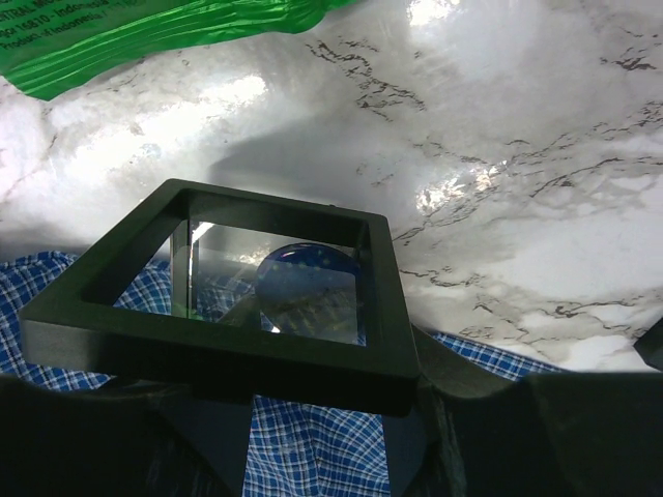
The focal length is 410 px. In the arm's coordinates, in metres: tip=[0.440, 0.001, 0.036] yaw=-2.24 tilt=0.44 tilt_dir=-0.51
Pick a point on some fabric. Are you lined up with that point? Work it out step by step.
Fabric: pixel (309, 450)
Spot straight below the gripper: (322, 278)
Gap right in the picture ~ -0.007 m
Gap up in the picture ~ -0.087 m
Picture right, in the arm's axes = (cos(yaw), sin(yaw)) = (cos(-2.24), sin(-2.24)) = (-0.620, -0.784)
Picture up, in the arm's axes = (-sin(yaw), cos(yaw)) = (0.784, -0.620)
Move = gap right * picture right + gap up * picture up = -0.007 * (-0.620, -0.784) + (-0.087) * (0.784, -0.620) = (-0.064, 0.059) m
Goal = tip + move = (0.440, 0.001) + (-0.064, 0.059) = (0.376, 0.060) m
Distance to move = sqrt((-0.064)**2 + 0.059**2) = 0.087 m
Lined up (within 0.02 m)? 0.087 >= 0.02, so no
